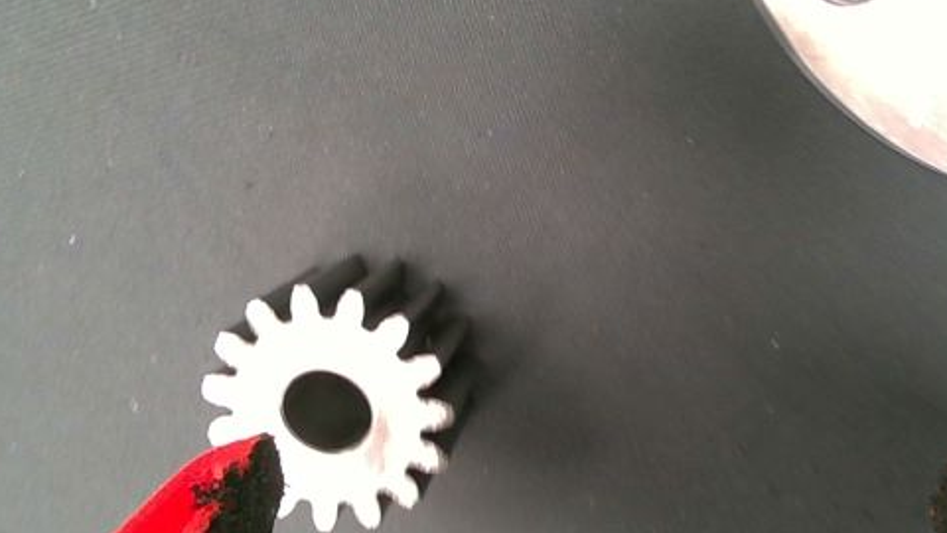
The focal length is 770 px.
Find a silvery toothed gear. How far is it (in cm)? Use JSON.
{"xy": [336, 372], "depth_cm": 11.8}
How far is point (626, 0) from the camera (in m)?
0.13
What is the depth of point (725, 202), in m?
0.13
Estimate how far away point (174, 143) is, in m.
0.14
